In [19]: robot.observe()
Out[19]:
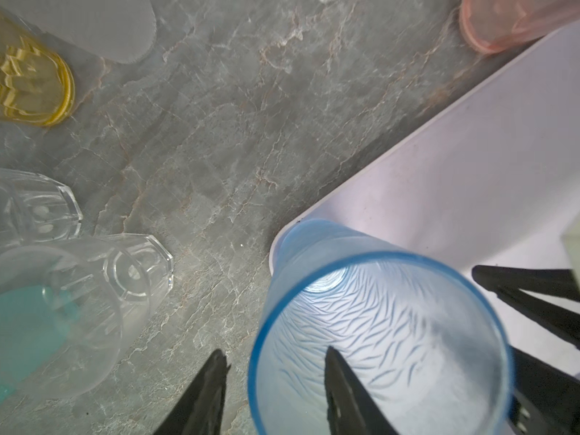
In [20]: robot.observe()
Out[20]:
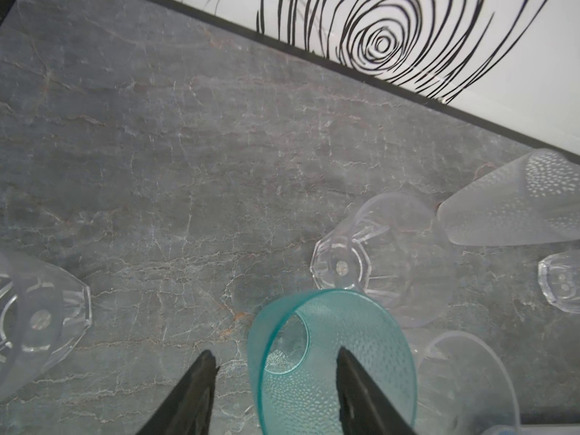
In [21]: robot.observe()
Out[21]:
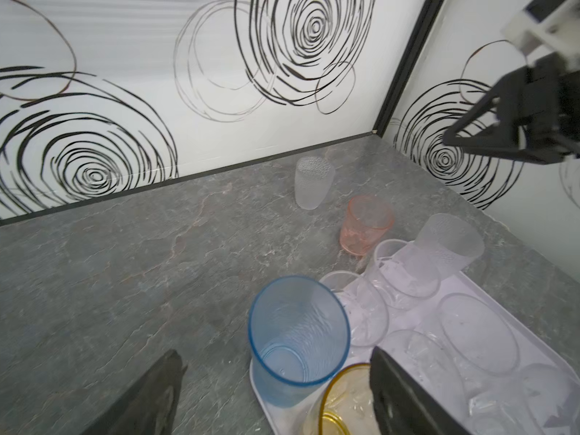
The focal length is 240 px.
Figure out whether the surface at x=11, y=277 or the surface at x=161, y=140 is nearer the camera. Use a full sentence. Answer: The nearer to the camera, of the surface at x=161, y=140 and the surface at x=11, y=277, is the surface at x=11, y=277.
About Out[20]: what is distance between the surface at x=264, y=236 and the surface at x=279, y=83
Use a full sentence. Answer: The Euclidean distance from the surface at x=264, y=236 to the surface at x=279, y=83 measures 6.8 inches.
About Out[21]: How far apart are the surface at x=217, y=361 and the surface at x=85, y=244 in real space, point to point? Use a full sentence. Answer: The surface at x=217, y=361 and the surface at x=85, y=244 are 10.8 inches apart.
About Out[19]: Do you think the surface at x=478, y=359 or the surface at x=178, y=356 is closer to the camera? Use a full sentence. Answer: For the surface at x=478, y=359 versus the surface at x=178, y=356, closer to the camera is the surface at x=478, y=359.
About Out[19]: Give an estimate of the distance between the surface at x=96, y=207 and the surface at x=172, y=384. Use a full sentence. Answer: The surface at x=172, y=384 lies at a distance from the surface at x=96, y=207 of about 6.7 inches.
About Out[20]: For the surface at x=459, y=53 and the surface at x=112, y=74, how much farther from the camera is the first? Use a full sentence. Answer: Taking the surface at x=112, y=74 as the reference, the surface at x=459, y=53 is farther away by 4.1 inches.
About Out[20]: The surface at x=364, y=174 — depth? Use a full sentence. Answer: Seen from the camera, the surface at x=364, y=174 lies at a depth of 11.4 inches.
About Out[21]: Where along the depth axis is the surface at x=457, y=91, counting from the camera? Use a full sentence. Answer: The surface at x=457, y=91 is at a depth of 24.2 inches.
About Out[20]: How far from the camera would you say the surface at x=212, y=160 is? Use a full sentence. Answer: The surface at x=212, y=160 has a depth from the camera of 9.4 inches.
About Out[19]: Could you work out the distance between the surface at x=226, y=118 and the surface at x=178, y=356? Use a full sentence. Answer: Between the surface at x=226, y=118 and the surface at x=178, y=356, the distance is 8.3 inches.
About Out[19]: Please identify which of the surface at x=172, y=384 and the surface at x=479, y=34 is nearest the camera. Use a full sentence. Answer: Of the surface at x=172, y=384 and the surface at x=479, y=34, nearest the camera position is the surface at x=479, y=34.
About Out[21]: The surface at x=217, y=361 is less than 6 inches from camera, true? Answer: nope
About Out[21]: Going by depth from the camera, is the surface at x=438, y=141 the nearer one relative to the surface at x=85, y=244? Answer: nope
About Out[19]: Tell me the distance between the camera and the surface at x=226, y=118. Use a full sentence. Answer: Relative to the camera, the surface at x=226, y=118 sits at a depth of 8.0 inches.
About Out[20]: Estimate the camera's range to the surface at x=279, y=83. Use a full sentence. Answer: Looking through the camera, the surface at x=279, y=83 is about 11.2 inches away.
